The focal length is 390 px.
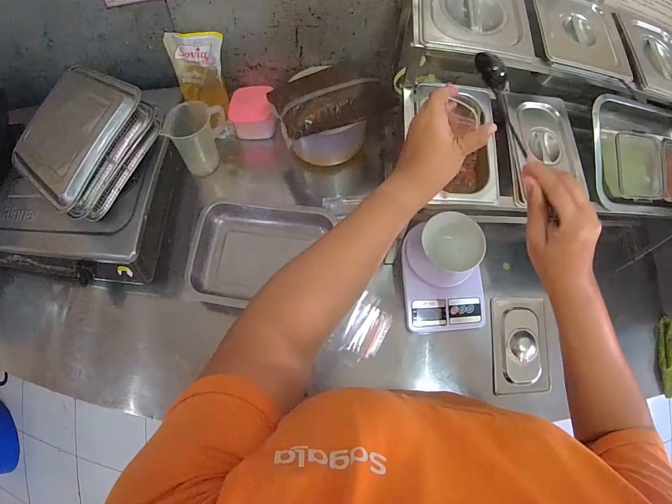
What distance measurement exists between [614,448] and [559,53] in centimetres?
51.4

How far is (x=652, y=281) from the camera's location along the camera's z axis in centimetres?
65.3

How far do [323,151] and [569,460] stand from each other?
688 millimetres

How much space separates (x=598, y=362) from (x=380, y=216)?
0.894 ft

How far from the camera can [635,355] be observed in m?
0.658

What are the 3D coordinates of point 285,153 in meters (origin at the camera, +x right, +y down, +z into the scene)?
(-0.119, -0.219, 0.849)

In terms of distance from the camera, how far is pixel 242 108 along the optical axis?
737mm

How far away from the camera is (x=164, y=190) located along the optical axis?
686 millimetres

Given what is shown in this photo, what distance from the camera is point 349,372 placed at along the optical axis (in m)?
0.627

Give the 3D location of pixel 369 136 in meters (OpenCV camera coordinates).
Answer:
(0.066, -0.240, 0.775)

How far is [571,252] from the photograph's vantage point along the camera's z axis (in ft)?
0.933

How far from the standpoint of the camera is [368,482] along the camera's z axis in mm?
198

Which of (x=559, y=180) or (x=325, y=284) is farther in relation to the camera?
(x=325, y=284)

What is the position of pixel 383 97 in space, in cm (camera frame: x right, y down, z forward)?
(8.5, -30.2, 71.1)

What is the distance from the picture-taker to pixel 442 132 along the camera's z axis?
38.8 cm

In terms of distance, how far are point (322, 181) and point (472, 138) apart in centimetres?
51.1

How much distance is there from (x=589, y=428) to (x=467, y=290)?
1.142 ft

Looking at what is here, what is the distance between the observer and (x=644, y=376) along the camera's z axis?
1.993 feet

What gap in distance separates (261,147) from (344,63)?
0.262 metres
